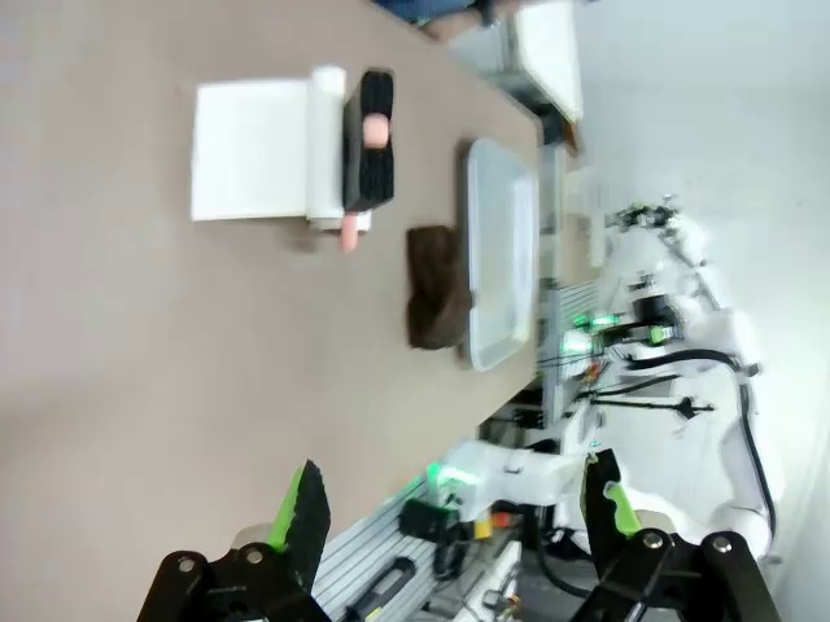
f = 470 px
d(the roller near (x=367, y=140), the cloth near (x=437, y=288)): 12.9 in
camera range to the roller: 10.4 in
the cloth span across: 2.8 in
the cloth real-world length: 6.2 in
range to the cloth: 22.8 in
